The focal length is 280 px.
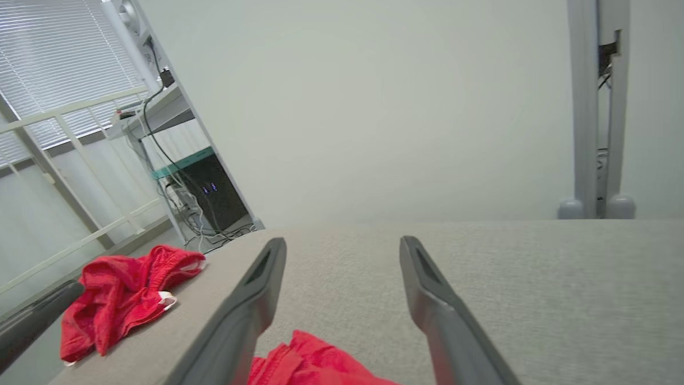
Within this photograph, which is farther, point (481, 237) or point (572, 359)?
point (481, 237)

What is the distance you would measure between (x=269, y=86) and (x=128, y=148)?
2434 mm

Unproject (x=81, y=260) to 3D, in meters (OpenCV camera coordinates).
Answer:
(-2.122, 0.546, 2.186)

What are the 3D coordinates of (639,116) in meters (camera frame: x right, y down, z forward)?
(0.450, -0.116, 0.425)

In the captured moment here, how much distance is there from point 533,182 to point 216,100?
0.866 meters

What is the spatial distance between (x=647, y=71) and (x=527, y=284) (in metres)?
0.416

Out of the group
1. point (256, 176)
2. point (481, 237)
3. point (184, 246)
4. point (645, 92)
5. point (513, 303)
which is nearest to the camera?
point (513, 303)

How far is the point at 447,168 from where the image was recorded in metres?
0.617

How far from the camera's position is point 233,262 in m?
0.478

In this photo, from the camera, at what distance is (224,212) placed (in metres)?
1.947

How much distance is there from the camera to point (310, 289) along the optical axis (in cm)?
31.5

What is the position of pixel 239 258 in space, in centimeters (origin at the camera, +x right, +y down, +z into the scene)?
(-18.0, 11.5, 48.4)

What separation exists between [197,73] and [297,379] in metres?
0.947

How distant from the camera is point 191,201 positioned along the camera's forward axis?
5.983 feet

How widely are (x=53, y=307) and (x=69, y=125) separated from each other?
2.889m

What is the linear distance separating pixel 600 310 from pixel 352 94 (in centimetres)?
57.7

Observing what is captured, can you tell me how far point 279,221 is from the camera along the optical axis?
3.404ft

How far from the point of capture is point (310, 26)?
24.81 inches

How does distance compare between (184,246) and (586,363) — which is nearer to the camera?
(586,363)

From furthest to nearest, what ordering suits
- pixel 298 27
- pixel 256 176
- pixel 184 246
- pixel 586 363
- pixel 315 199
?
pixel 184 246 → pixel 256 176 → pixel 315 199 → pixel 298 27 → pixel 586 363

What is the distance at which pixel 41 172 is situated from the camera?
2.079 metres

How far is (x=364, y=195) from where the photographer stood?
2.530 ft

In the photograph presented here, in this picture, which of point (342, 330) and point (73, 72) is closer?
point (342, 330)
